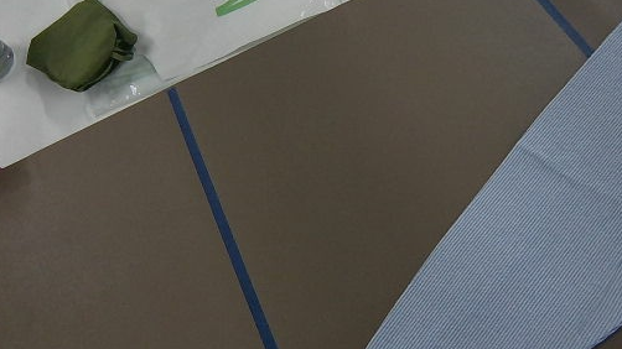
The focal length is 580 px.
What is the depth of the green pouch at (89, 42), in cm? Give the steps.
Physical size ≈ 11.3 cm
Edges: (48, 75), (118, 20)
Apparent size = sqrt((118 - 48)^2 + (75 - 20)^2) = 89 px
Depth = focal length * physical size / apparent size = 580 * 11.3 / 89 = 73.6 cm
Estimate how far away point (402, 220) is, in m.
0.532
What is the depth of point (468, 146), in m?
0.557
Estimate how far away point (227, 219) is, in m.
0.554
